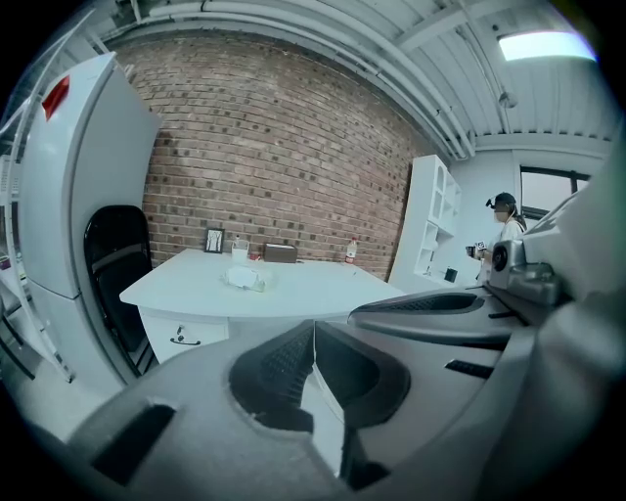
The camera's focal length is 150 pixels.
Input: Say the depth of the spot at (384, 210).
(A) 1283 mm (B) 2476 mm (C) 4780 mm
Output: A
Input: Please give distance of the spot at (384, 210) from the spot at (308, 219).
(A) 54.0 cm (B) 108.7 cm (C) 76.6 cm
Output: C
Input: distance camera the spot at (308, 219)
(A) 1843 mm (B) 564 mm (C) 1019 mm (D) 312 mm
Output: C
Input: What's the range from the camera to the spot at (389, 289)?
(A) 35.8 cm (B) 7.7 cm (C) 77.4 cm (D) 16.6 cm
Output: C
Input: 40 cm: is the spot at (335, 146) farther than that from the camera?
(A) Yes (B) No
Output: A
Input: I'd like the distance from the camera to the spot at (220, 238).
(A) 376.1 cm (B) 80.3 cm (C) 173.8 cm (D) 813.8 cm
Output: B
